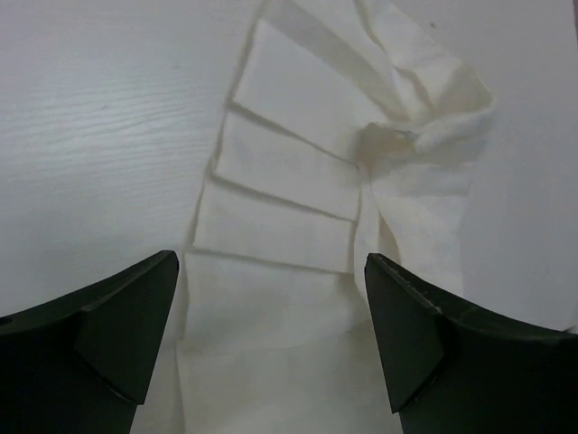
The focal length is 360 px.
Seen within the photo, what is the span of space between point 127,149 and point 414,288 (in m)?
0.208

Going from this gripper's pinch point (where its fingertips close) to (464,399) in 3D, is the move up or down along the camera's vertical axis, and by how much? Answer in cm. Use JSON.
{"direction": "down", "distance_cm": 1.8}

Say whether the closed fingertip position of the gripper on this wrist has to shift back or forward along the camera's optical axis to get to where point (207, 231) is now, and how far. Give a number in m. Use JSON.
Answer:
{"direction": "forward", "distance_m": 0.115}

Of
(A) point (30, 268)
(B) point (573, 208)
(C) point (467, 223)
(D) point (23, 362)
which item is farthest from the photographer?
(B) point (573, 208)

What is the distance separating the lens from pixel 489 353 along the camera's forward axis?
60 mm

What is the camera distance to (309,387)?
1.023 feet

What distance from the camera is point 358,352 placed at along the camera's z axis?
338 mm

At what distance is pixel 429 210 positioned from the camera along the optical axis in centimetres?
37.8

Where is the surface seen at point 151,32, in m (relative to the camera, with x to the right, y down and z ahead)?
(-0.092, -0.131, 0.245)

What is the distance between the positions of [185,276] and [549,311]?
0.560 m

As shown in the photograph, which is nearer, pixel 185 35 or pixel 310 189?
pixel 185 35

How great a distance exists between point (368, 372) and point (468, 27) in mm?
421

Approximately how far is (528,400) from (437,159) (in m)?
0.367

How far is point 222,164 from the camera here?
27.1 centimetres

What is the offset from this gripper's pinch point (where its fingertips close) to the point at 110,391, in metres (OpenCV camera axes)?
(-0.041, 0.029, -0.055)

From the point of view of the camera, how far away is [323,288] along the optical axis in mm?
318

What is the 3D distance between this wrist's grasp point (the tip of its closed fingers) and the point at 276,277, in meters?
0.148

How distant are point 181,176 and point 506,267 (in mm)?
441

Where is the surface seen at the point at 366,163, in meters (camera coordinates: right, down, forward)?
(0.081, -0.055, 0.343)

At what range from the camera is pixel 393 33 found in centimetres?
36.4

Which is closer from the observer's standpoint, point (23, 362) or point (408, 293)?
point (23, 362)

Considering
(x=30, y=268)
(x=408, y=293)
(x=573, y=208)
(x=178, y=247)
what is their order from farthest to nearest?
(x=573, y=208), (x=178, y=247), (x=30, y=268), (x=408, y=293)

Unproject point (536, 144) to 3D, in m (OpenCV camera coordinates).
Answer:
(0.373, -0.112, 0.514)

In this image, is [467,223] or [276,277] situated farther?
[467,223]

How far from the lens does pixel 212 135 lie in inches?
10.51

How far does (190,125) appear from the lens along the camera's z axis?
25.9 centimetres

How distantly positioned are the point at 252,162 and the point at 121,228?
4.30 inches
